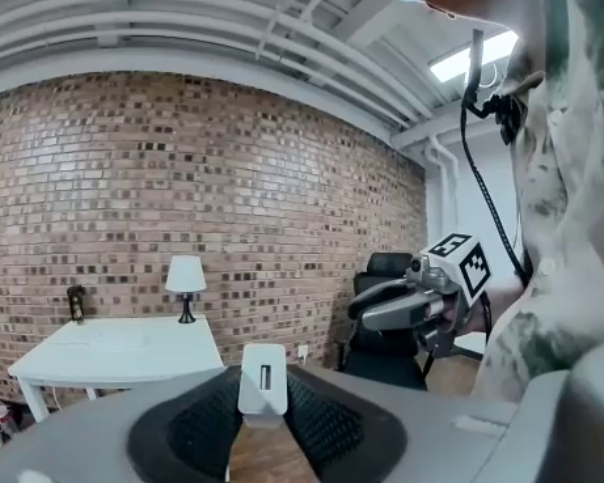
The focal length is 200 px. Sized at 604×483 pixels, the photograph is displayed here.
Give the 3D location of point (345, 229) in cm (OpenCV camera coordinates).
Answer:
(34.3, -9.6, 160.8)

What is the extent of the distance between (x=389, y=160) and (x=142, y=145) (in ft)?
7.003

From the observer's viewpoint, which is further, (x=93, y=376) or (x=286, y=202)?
(x=286, y=202)

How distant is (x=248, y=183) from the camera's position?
118.1cm

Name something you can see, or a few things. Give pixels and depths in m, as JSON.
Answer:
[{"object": "small white charger block", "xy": [264, 381], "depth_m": 0.088}]

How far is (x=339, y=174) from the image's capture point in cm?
160.3

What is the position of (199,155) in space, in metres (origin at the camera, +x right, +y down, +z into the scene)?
(-0.567, -0.525, 1.025)

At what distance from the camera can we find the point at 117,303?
727 mm

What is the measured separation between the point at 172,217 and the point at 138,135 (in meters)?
0.540

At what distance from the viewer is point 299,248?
4.475 ft

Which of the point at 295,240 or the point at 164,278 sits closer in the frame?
the point at 164,278

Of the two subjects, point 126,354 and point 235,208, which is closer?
point 126,354

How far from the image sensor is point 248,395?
0.272ft

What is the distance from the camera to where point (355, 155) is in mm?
1723

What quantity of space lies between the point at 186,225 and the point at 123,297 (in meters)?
0.537

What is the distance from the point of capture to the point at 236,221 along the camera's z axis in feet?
3.709

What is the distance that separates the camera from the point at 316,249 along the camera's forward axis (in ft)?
4.740

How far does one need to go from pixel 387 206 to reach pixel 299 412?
2077mm
